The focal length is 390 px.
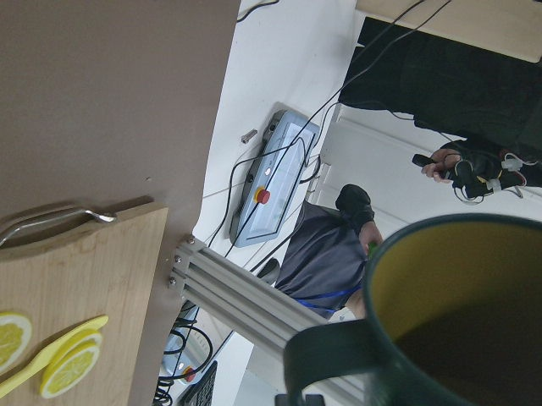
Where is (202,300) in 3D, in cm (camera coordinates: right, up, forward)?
(-8.1, -11.3, 46.7)

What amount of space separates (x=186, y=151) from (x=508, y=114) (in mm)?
1013

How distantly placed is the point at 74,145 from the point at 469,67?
1.083 m

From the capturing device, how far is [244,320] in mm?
438

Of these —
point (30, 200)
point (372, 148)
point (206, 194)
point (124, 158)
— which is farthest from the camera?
point (372, 148)

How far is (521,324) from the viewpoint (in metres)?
0.151

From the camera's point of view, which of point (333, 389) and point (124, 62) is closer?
point (124, 62)

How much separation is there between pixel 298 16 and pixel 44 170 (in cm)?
55.7

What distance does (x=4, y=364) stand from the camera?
0.294 m

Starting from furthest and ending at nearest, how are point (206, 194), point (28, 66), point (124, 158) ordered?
point (206, 194) > point (124, 158) > point (28, 66)

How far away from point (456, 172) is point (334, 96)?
1.180 feet

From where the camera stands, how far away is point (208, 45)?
1.204ft

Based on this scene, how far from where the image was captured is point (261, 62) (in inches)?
25.68

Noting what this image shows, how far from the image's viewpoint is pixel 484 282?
0.152 metres

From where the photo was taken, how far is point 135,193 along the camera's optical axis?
1.210ft

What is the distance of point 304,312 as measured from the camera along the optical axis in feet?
1.367

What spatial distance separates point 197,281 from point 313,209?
1.108 meters

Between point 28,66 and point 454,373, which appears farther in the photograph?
point 28,66

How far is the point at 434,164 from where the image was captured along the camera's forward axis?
3.564 feet

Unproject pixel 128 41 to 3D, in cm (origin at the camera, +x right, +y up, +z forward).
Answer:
(-10.6, 12.1, 29.0)

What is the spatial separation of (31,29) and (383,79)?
43.62 inches

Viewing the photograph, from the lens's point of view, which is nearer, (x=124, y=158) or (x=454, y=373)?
(x=454, y=373)

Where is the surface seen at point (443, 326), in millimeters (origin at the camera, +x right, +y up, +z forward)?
(72, -51, 165)
